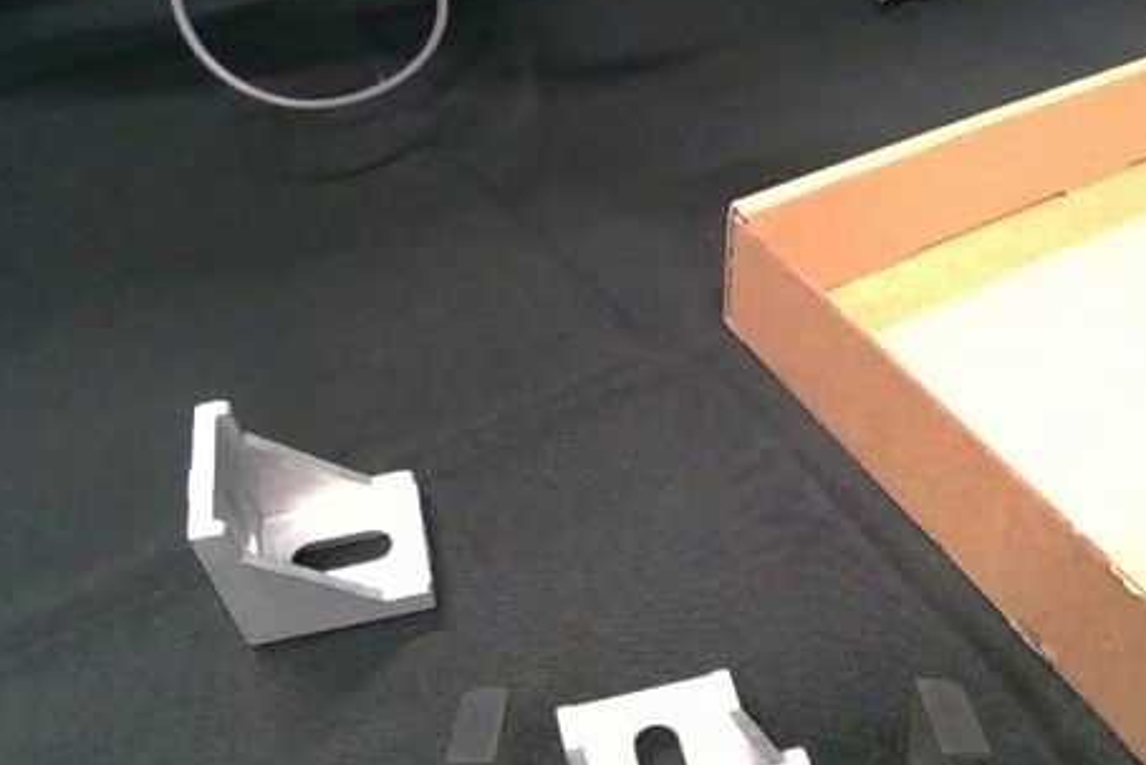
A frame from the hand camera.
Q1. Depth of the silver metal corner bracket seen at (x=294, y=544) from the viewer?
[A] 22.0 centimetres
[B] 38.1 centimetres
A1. A

